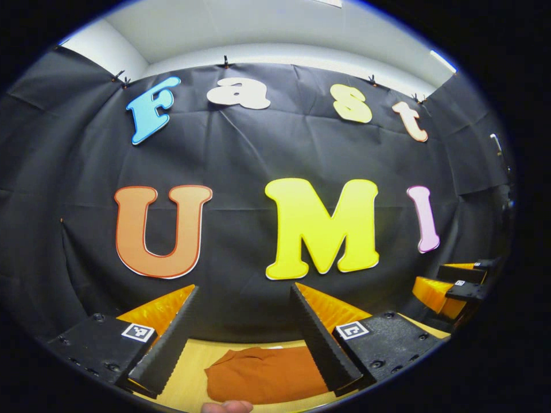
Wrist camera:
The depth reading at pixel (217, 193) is 48.1 cm.
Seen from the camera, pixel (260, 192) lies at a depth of 49.1 cm.
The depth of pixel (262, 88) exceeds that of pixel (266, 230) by 9.5 cm.
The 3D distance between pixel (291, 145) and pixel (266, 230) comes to 29.3 cm.
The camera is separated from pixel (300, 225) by 48.2 cm.
